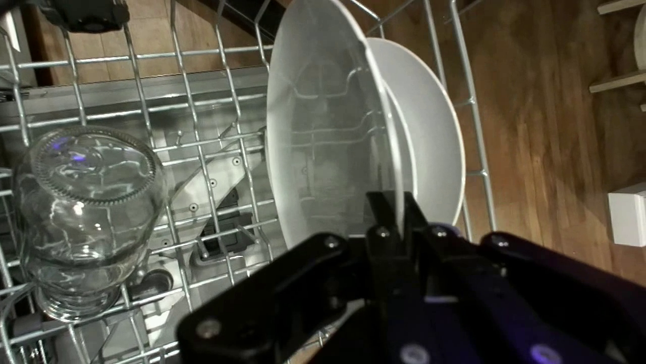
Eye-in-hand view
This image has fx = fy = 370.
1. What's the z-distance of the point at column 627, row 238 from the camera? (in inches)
56.5
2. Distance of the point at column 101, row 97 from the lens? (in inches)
25.7
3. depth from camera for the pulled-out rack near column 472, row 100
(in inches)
11.7
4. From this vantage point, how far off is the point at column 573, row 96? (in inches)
54.2
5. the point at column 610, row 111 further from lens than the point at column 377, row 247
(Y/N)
Y
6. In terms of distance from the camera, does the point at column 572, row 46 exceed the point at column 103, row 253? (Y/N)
Y
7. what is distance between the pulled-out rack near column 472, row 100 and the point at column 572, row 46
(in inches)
55.3
